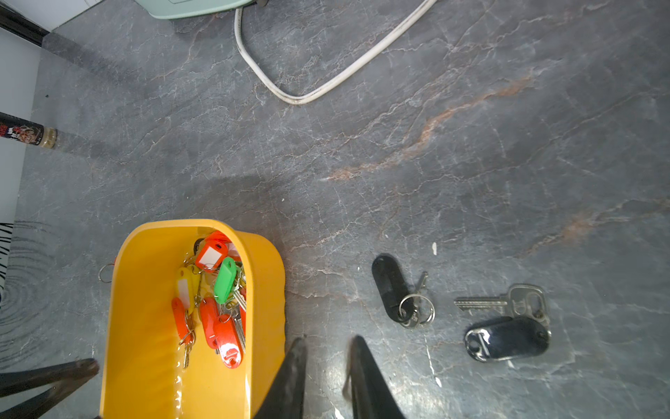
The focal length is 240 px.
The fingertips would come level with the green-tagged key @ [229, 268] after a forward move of 12.1 cm.
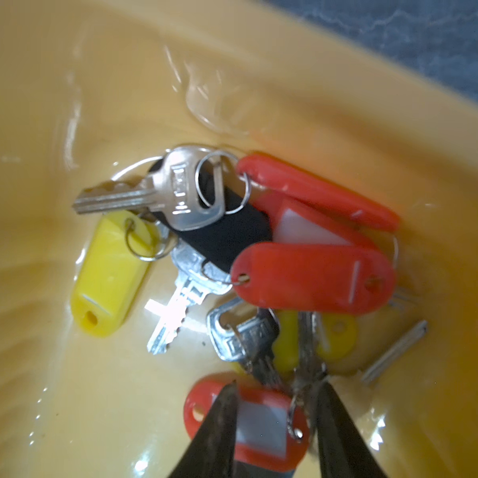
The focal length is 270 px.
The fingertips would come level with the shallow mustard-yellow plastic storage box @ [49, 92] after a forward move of 1.4 cm.
